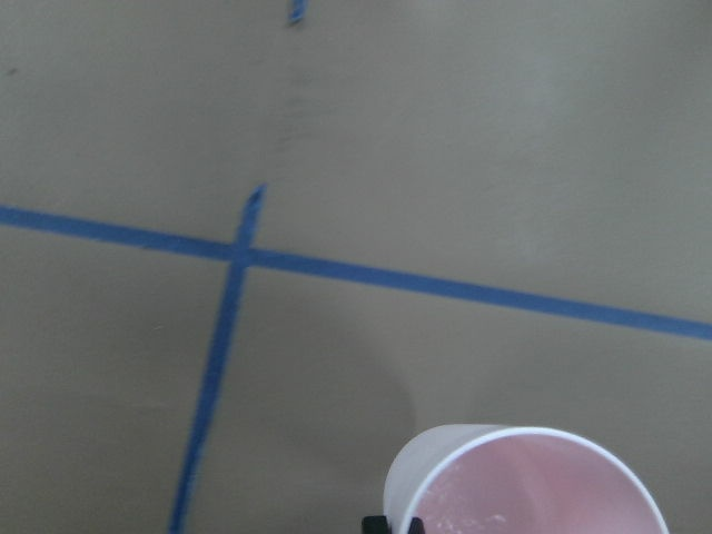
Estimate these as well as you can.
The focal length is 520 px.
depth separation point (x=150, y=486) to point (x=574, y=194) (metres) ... 0.07
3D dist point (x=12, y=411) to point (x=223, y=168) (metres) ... 0.16
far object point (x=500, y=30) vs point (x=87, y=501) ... point (x=500, y=30)
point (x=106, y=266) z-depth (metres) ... 0.27
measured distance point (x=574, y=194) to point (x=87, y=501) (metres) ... 0.31
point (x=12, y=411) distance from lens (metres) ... 0.24
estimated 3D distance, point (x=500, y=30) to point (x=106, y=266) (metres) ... 0.28
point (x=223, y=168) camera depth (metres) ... 0.29
